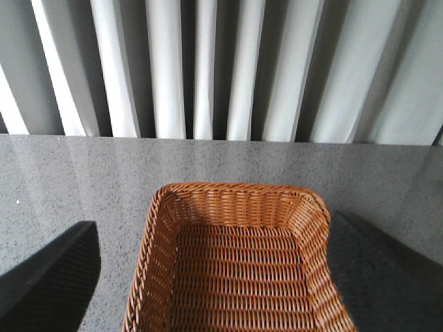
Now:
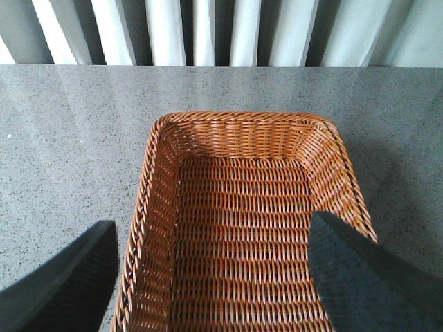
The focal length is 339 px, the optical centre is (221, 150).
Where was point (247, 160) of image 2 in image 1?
[241, 228]
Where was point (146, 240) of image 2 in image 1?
[144, 306]
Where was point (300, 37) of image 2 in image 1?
[290, 116]
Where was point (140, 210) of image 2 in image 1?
[139, 276]
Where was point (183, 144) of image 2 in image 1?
[181, 212]
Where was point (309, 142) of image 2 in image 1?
[299, 212]
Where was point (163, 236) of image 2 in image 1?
[160, 303]
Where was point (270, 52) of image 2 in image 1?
[263, 128]
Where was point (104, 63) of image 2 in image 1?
[111, 135]
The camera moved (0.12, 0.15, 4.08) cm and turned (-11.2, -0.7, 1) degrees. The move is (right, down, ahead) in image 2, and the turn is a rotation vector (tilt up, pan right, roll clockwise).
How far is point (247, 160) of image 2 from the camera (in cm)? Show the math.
In image 1: (241, 228)
Lens distortion: small
With the camera's turn undone = (241, 228) rotated by (11.2, 0.7, -1) degrees = (245, 160)
Shift in x = 245 - 247 = -2 px, too small to triangulate
Depth by eye ≈ 47.5 cm
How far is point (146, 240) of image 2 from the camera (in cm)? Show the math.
In image 1: (144, 306)
Lens distortion: small
With the camera's turn undone = (144, 306) rotated by (11.2, 0.7, -1) degrees = (155, 232)
Shift in x = 155 - 146 = 9 px, too small to triangulate
Depth by eye ≈ 34.1 cm
